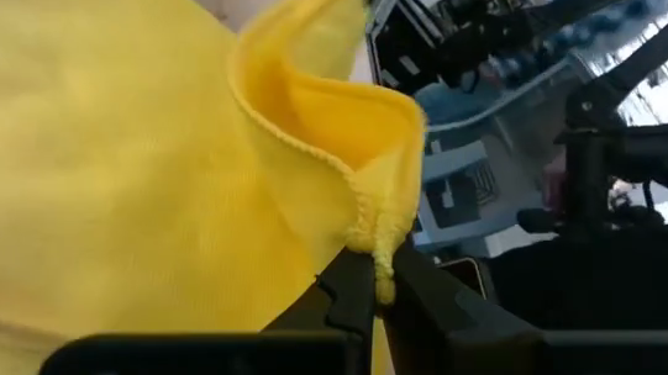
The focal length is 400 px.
Input: Find the distance between the surface at (121, 193) and the camera. Use meters. Round it.
Output: 0.15 meters
Input: How far from the camera would you say the surface at (664, 360) is, in meters? Round it.
Output: 0.03 meters
Input: hey which is further back, the surface at (5, 254) or the surface at (68, 186)
Output: the surface at (68, 186)
Input: Quick one: the surface at (43, 316) or the surface at (455, 84), which is farther out from the camera?
Output: the surface at (455, 84)
Input: How far into the scene is the surface at (36, 228), counting from the camera, in meters? Round it.
Output: 0.12 meters
